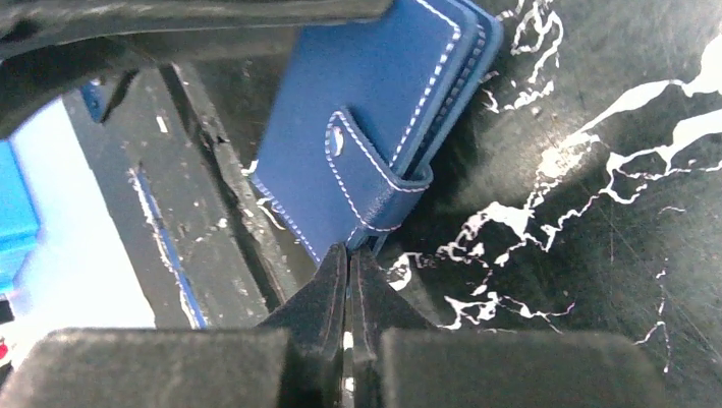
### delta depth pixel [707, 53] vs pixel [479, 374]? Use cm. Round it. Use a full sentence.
Subtracting the depth of pixel [479, 374] from that of pixel [707, 53] gives 7 centimeters.

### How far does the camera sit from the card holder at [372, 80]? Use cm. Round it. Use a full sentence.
Seen from the camera, the card holder at [372, 80] lies at a depth of 12 centimeters.

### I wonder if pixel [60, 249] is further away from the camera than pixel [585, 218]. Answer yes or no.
Yes

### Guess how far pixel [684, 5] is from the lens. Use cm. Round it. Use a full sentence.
Pixel [684, 5] appears at a camera distance of 10 centimeters.

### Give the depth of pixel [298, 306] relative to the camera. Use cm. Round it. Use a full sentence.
Pixel [298, 306] has a depth from the camera of 9 centimeters.

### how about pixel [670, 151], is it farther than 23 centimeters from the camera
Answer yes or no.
No

